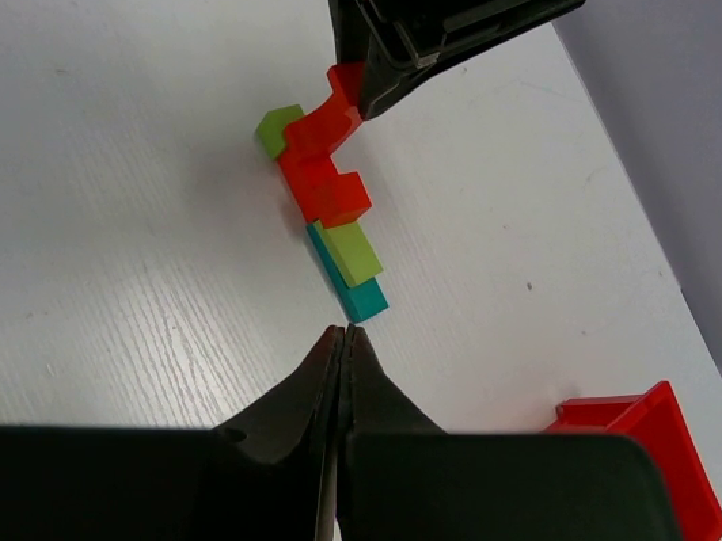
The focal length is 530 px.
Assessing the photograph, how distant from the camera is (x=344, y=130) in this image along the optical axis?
0.319m

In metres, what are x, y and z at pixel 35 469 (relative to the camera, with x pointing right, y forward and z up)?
(-0.020, 0.032, -0.012)

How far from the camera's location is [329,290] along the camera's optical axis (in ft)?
1.190

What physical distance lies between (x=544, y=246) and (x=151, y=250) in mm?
338

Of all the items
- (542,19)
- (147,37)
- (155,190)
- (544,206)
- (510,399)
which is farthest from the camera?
(544,206)

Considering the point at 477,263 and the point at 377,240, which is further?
the point at 477,263

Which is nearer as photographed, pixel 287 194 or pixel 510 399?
pixel 287 194

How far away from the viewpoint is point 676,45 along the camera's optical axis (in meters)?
0.529

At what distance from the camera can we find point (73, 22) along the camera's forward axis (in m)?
0.323

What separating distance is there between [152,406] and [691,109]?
569 mm

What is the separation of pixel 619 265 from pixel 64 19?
511 mm

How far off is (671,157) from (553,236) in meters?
0.198

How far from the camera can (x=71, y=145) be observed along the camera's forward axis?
0.999ft

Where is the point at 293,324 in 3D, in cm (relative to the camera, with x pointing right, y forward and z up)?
(-4.3, 34.4, -3.5)

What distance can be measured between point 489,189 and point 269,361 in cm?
25.2

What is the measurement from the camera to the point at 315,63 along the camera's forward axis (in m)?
0.407

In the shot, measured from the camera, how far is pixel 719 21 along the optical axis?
1.617 ft

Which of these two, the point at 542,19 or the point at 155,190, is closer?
the point at 542,19

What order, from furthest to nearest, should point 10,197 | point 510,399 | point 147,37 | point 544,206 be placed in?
point 544,206, point 510,399, point 147,37, point 10,197

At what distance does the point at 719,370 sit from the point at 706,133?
264mm

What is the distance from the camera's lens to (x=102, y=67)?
1.067ft

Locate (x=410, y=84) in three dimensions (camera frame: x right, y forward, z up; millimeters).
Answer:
(25, 267, 93)

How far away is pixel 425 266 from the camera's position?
1.343 ft
